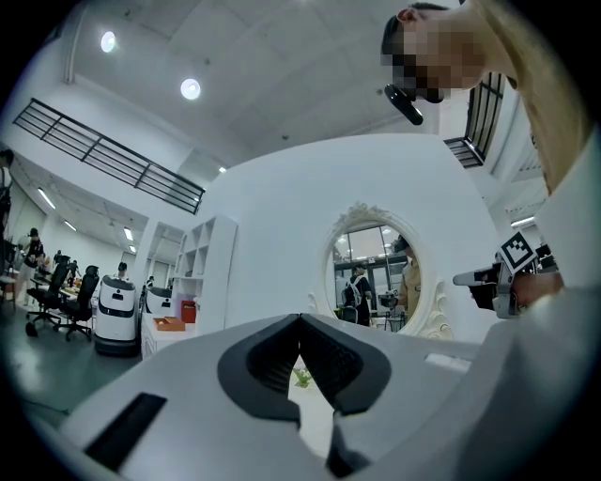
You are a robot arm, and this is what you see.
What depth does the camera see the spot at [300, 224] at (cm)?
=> 100.3 cm
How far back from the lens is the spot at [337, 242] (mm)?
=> 773 mm
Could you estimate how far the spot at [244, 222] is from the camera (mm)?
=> 1458 mm
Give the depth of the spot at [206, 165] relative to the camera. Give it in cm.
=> 390.5 cm
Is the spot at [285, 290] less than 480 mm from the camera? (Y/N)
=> N
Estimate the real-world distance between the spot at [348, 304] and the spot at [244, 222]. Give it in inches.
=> 50.2 in
